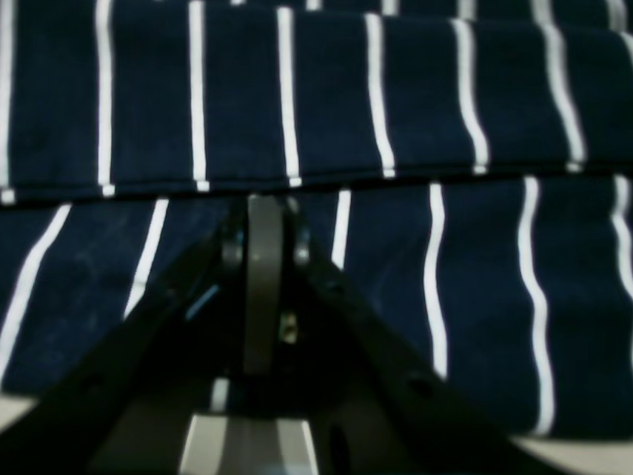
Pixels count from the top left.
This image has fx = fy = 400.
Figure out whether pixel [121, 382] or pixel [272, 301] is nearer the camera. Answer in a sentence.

Pixel [121, 382] is closest.

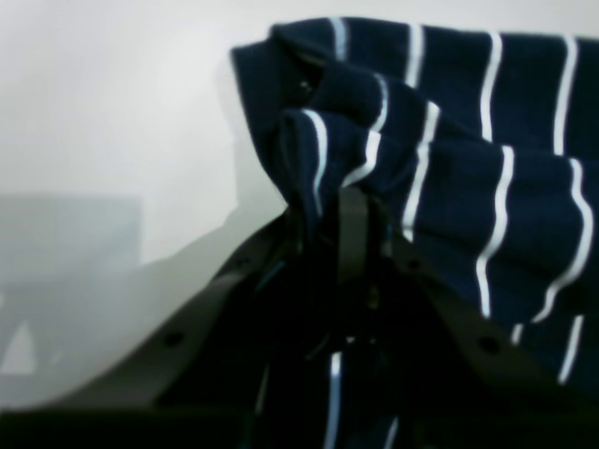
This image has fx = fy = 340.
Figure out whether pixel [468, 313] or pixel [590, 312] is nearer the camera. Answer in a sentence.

Pixel [468, 313] is closest.

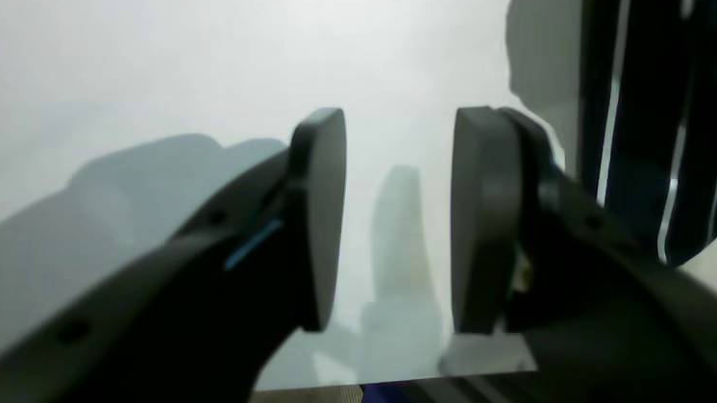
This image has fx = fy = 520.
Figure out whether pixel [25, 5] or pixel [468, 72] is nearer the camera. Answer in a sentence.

Pixel [25, 5] is closest.

